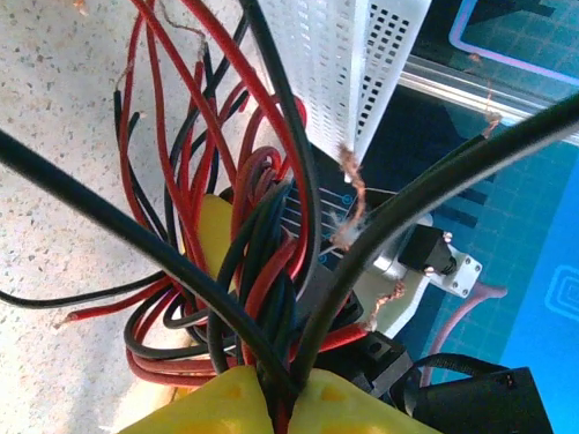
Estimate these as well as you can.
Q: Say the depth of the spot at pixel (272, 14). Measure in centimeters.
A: 29.9 centimeters
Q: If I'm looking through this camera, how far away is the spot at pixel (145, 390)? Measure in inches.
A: 17.9 inches
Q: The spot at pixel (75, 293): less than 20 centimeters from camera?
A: No
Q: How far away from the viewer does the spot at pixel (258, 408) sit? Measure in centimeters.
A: 7.3 centimeters
